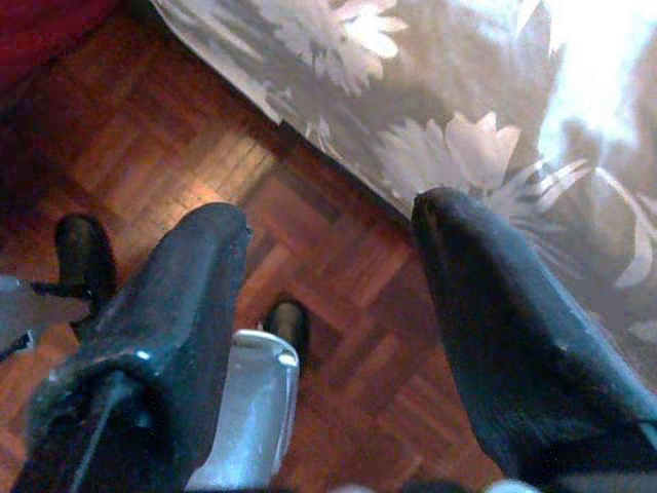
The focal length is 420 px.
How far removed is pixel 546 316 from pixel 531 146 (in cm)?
23.0

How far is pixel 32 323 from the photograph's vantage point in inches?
18.39

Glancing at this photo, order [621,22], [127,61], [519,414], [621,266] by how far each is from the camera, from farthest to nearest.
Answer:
[127,61] > [621,266] > [621,22] > [519,414]

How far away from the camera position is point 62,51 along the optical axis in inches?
24.71

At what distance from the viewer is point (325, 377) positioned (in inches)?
26.09

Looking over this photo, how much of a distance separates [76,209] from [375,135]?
1.718 feet

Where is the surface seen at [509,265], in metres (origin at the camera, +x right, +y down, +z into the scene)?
(0.029, 0.003, 0.064)

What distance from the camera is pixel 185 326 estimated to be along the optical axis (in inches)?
2.29

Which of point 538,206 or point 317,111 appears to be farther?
point 317,111

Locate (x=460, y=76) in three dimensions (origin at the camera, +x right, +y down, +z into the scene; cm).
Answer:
(8.2, -10.1, 24.8)

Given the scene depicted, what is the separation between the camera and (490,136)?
10.32 inches

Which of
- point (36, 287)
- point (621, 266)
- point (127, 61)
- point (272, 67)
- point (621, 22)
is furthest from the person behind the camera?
point (127, 61)

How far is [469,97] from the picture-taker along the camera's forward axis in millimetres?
252

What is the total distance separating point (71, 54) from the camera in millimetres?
627

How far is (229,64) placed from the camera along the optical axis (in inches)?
16.38

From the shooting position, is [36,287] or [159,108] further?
[159,108]

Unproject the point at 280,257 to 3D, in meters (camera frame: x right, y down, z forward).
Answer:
(-0.070, 0.022, 0.655)

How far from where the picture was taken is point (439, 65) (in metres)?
0.249

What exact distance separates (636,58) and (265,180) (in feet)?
1.652

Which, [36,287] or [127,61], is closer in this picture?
[36,287]

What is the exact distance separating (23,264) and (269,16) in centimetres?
58.5

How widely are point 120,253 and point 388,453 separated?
53.4 centimetres

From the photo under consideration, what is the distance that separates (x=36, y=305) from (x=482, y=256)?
537 millimetres
